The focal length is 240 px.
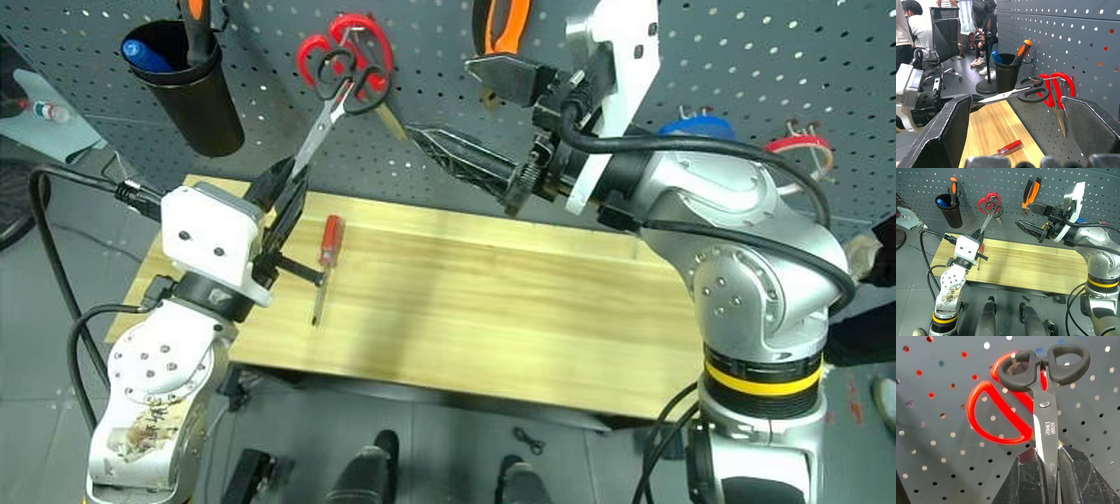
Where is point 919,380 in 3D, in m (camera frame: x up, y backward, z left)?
(0.039, -0.258, 0.089)

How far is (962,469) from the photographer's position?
296mm

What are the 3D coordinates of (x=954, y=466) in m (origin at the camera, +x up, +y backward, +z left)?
(-0.055, -0.293, 0.063)

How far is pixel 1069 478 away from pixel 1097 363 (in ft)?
0.737

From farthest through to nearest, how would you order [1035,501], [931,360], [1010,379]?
[931,360] → [1010,379] → [1035,501]

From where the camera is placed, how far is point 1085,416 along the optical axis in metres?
0.289

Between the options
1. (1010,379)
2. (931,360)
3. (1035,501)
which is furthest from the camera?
(931,360)

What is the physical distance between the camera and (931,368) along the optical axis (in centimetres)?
25.6

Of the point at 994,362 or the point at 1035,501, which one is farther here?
the point at 994,362

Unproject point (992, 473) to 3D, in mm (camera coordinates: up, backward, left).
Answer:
(-66, -301, 19)

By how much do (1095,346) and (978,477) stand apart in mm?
203

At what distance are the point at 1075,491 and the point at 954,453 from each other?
23.4cm

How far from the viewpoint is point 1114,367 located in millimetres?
273

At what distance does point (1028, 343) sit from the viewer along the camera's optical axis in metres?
0.255

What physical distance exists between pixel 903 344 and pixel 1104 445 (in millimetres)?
253

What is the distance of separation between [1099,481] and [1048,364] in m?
0.091

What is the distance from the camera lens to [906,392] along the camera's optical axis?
26.1cm

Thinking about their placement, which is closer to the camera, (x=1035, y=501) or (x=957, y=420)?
(x=1035, y=501)

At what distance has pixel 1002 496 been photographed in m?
0.073

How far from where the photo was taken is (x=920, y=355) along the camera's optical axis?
0.824 feet

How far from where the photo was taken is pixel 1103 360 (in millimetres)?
269

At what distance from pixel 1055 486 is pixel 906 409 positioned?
220mm

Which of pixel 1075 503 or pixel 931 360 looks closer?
pixel 1075 503
